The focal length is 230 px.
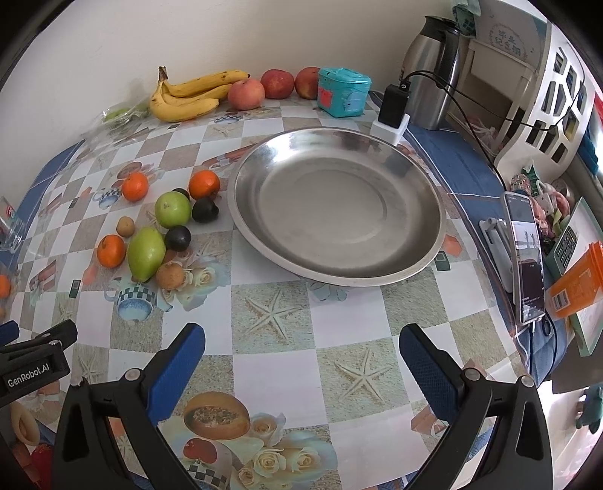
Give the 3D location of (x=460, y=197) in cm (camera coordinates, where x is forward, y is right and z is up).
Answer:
(27.7, 24.1, 9.3)

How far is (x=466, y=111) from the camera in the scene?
1.391 ft

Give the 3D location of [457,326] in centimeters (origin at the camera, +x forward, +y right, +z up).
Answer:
(18.2, 15.4, -6.6)

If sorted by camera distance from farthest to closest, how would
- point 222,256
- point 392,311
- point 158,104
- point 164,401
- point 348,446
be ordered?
point 158,104 → point 222,256 → point 392,311 → point 348,446 → point 164,401

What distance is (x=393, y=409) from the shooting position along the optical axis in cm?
14.4

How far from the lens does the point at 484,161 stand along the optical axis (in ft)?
1.162

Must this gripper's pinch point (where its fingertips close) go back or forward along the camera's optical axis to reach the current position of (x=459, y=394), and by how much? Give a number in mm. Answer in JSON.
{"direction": "back", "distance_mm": 76}

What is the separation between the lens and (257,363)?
6.51 inches

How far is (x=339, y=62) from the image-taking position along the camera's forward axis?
40.4cm

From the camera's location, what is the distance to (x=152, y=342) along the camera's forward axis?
6.52 inches

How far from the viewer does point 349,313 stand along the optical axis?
0.624 feet

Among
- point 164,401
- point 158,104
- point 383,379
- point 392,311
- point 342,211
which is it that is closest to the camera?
point 164,401

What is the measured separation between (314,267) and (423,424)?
17.1cm

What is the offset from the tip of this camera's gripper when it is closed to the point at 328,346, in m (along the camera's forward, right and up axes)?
(0.046, 0.022, -0.033)

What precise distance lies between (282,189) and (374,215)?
10.8 centimetres

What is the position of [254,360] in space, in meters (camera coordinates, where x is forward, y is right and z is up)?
(0.166, -0.036, -0.079)

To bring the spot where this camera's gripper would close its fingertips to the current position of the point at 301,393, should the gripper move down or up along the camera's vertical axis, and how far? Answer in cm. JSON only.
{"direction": "down", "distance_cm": 6.5}

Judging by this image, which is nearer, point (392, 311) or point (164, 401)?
point (164, 401)

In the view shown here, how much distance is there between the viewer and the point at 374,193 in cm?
26.4

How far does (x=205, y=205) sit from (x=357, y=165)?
0.662 feet

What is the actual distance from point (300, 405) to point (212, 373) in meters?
0.073

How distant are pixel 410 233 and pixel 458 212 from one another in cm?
10.8

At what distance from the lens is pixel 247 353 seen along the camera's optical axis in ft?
0.555

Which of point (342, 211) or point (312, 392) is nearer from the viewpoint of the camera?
point (312, 392)

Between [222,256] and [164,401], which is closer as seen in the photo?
[164,401]

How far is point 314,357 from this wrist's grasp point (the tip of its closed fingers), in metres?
0.058

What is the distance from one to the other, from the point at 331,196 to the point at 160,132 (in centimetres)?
35.8
